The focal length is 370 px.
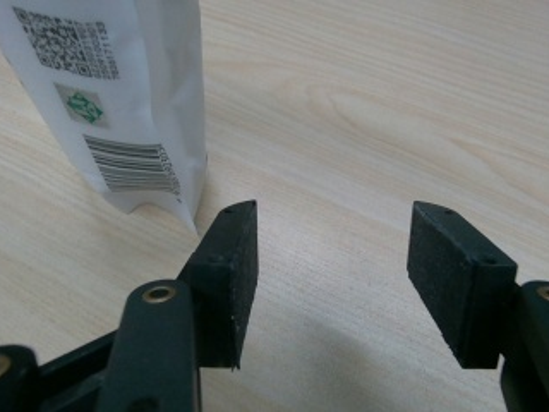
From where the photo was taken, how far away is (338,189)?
16.5cm

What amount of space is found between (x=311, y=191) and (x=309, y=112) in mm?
53

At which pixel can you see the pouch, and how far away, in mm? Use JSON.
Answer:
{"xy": [114, 95], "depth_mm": 101}

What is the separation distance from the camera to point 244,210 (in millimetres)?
94

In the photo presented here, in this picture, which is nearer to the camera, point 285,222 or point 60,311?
point 60,311

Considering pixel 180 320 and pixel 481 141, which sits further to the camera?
pixel 481 141

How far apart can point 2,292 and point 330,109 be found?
16.0cm

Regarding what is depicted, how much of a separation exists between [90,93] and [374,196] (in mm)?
114

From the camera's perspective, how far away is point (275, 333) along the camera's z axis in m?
0.127

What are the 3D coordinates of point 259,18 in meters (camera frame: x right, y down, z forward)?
(-0.009, -0.126, 0.251)

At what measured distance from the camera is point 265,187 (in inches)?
6.47

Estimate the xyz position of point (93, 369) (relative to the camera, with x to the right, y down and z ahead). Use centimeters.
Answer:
(-3.0, 2.8, 6.5)

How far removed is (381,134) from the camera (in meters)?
0.187

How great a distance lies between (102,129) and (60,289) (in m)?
0.061

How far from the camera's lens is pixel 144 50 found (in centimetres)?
9.3

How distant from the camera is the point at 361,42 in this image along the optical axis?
0.783 ft

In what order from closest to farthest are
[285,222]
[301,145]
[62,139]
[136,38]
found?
[136,38] → [62,139] → [285,222] → [301,145]

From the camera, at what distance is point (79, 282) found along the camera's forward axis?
13.7 cm
